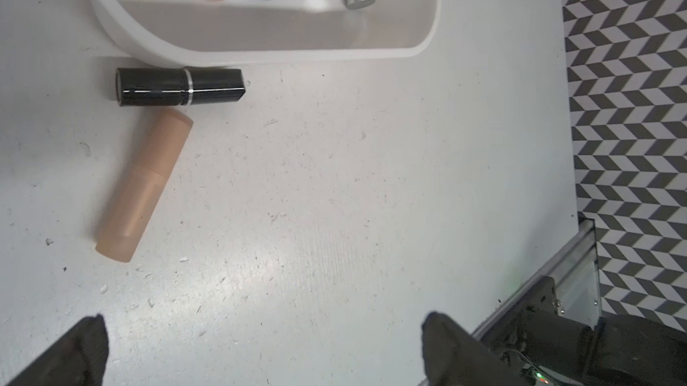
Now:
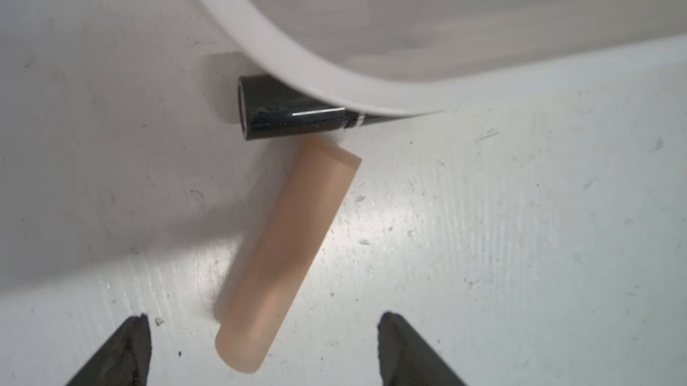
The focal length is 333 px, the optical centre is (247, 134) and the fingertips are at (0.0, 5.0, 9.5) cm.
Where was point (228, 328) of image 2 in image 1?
[105, 237]
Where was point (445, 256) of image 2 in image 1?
[254, 198]
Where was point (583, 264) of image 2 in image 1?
[336, 205]
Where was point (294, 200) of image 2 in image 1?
[152, 147]
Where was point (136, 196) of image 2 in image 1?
[38, 144]
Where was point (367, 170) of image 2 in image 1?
[200, 137]
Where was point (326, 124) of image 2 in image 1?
[170, 96]
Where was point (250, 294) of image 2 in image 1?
[123, 206]
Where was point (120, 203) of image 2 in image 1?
[25, 148]
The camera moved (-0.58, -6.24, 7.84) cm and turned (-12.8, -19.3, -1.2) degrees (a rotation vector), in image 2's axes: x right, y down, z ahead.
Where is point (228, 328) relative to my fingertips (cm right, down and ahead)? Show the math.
In image 1: (105, 237)
Lens distortion: small
Corrected for the turn = (105, 237) rotated by (12.8, 19.3, 1.2) degrees = (227, 153)
Disparity in y = 153 - 328 = -175 px
Pixels from centre = 153 - 134 = 19 px
Depth = (focal length * move down - pixels from centre * move ahead) / disparity = (333 * (-6.24) - 19 * 7.84) / (-175) = (-2077.92 - 148.96) / (-175) = -2226.88 / (-175) = 12.7 cm
Right of the camera ~ -0.8 cm
Down from the camera ~ 6.9 cm
Offset = (right, down, depth) - fingertips = (-0.8, 6.9, 12.7) - (0.0, 5.0, 9.5) = (-0.8, 1.9, 3.2) cm
Is that point where the fingertips would close? no
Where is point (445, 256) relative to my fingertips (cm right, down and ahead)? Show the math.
In image 1: (254, 198)
Lens distortion: small
Corrected for the turn = (254, 198) rotated by (12.8, 19.3, 1.2) degrees = (370, 125)
Disparity in y = 125 - 256 = -131 px
Pixels from centre = 125 - 134 = -9 px
Depth = (focal length * move down - pixels from centre * move ahead) / disparity = (333 * (-6.24) - (-9) * 7.84) / (-131) = (-2077.92 - (-70.56)) / (-131) = -2007.36 / (-131) = 15.3 cm
Right of the camera ~ 9.0 cm
Down from the camera ~ 5.2 cm
Offset = (right, down, depth) - fingertips = (9.0, 5.2, 15.3) - (0.0, 5.0, 9.5) = (9.0, 0.2, 5.8) cm
Is that point where the fingertips would close? no
